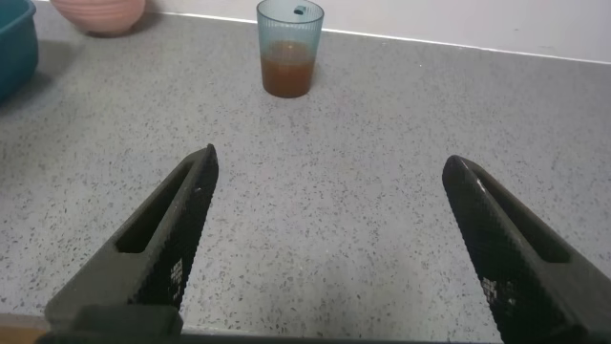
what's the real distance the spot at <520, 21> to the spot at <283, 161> around 56.1 centimetres
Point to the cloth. no cloth visible
